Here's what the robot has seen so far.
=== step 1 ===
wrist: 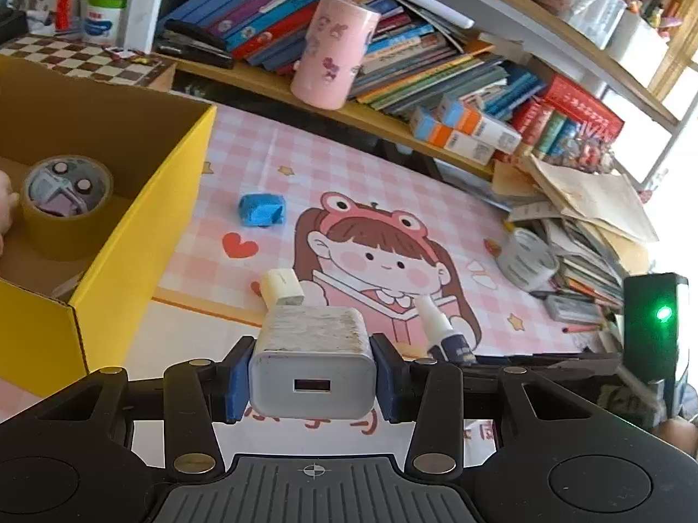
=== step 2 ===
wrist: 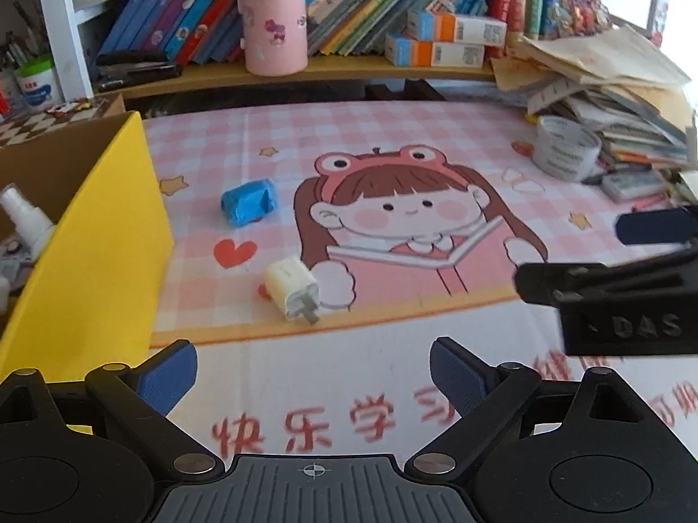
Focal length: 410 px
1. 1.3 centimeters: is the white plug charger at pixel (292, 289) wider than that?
Yes.
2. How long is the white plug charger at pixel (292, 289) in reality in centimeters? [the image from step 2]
The span of the white plug charger at pixel (292, 289) along its longest direction is 4.6 centimeters.
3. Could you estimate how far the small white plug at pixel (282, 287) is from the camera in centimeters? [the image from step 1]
The z-distance from the camera to the small white plug at pixel (282, 287) is 30.8 centimeters.
